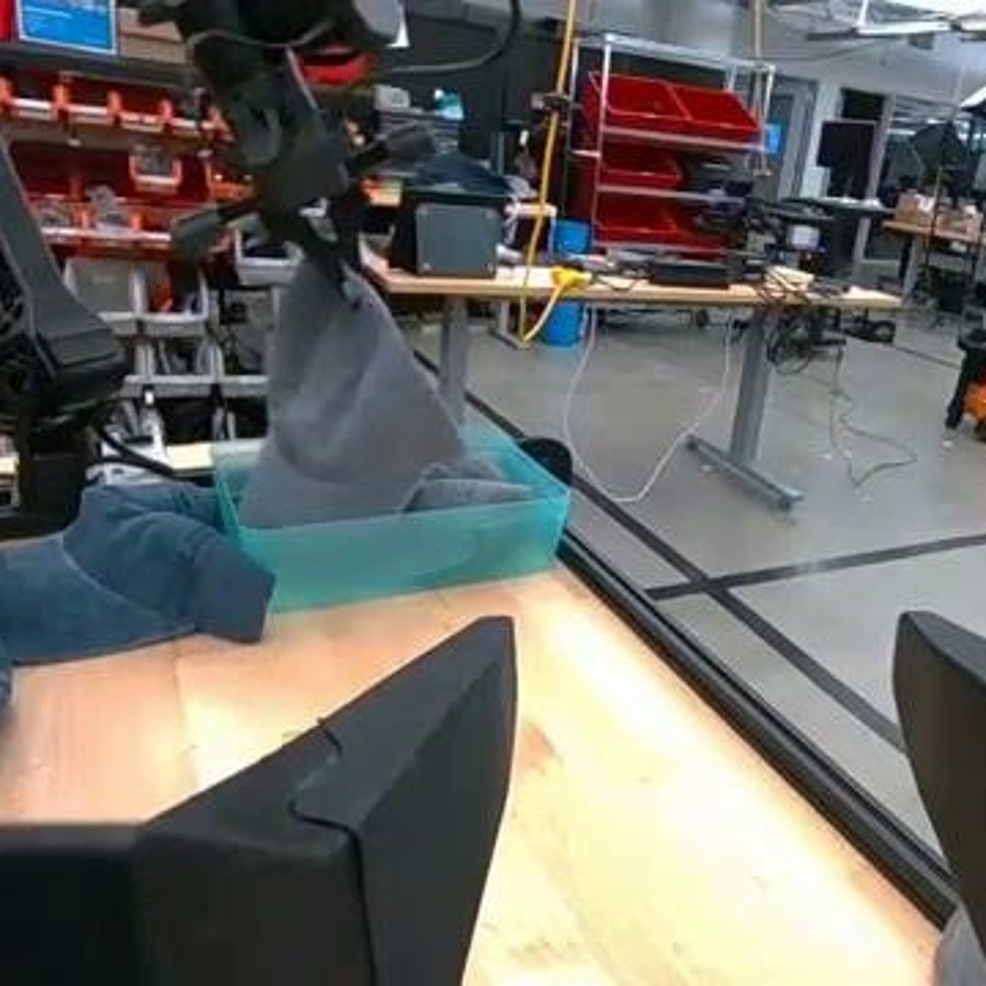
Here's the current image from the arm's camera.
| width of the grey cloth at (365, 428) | 14 cm. |
